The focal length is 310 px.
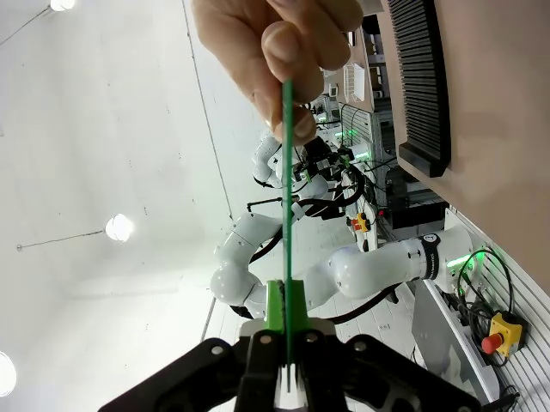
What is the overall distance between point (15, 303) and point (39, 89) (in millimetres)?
3584

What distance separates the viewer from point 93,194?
5.10m

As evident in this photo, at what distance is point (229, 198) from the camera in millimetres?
5452

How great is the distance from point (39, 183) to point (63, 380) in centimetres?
320.9

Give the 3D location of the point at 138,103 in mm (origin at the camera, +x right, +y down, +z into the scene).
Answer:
(-2291, -1824, 4583)

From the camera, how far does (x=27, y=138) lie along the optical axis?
12.476 ft

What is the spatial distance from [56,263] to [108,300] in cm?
124.1

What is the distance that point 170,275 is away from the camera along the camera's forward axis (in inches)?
184.39

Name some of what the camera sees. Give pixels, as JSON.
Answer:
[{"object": "PCB", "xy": [285, 189]}]

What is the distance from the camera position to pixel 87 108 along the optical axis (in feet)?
14.65

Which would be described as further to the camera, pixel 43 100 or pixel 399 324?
pixel 43 100

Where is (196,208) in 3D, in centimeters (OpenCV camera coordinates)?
(-144.4, -8.4, 545.7)

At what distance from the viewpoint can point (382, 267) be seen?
2.473 feet

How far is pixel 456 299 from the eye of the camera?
841mm

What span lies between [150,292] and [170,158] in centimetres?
225.9

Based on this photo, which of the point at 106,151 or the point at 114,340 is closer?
the point at 114,340

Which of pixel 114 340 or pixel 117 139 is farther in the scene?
pixel 117 139

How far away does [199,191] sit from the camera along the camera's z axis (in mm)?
5339
